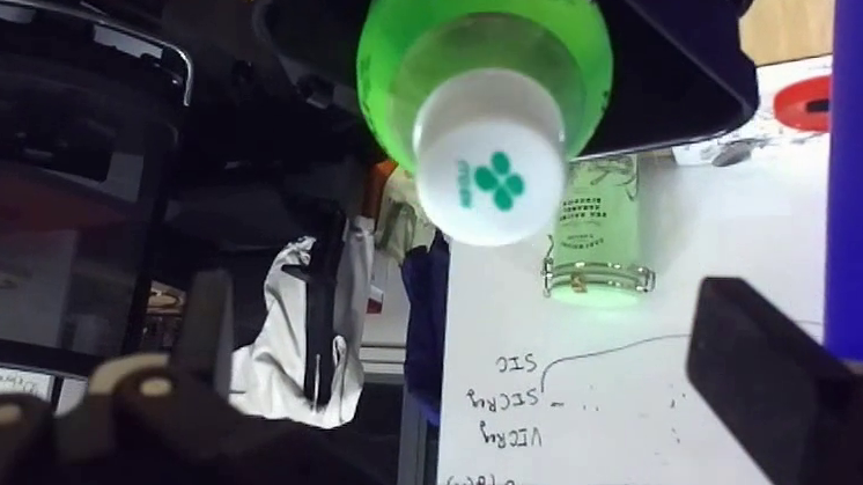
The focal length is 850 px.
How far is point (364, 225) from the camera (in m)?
2.565
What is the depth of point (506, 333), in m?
0.968
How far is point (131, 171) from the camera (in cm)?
173.5
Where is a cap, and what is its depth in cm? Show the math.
Position in the image: (487, 126)
Endpoints: (484, 68), (496, 245)
Apparent size = √((496 - 484)² + (245 - 68)²) = 177 px
Real size ≈ 3.7 cm
Depth = focal length · real size / apparent size = 850 · 3.7 / 177 = 17.8 cm
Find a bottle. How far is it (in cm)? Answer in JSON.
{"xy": [481, 51], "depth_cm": 19.2}
